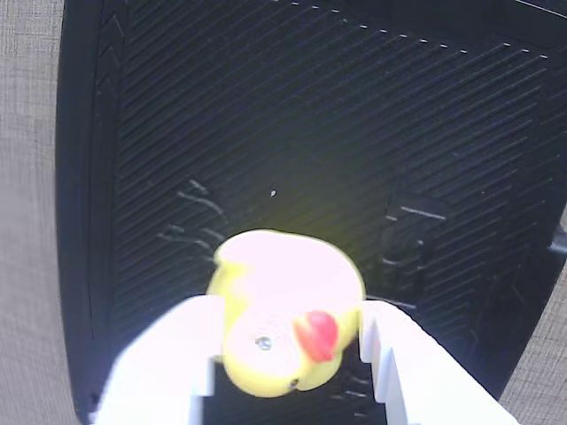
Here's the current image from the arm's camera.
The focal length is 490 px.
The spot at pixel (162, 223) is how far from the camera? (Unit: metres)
0.131 metres

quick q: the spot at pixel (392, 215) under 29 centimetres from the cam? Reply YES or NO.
YES

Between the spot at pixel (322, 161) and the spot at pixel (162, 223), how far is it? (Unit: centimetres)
5.0 centimetres

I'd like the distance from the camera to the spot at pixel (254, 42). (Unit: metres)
0.107 metres

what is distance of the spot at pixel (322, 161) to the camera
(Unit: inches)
4.6 inches

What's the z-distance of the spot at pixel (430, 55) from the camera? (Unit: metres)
0.103 metres

